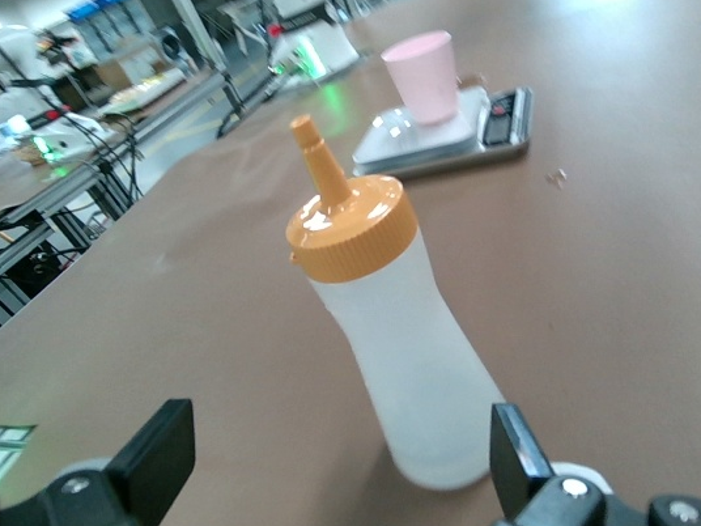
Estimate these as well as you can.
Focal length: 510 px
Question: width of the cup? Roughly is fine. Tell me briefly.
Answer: roughly 65 mm

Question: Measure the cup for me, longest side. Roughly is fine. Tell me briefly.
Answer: About 100 mm.

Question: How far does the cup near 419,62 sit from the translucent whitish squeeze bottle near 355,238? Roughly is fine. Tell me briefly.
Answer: About 387 mm apart.

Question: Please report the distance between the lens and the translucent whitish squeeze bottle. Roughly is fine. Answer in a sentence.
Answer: It's about 187 mm away.

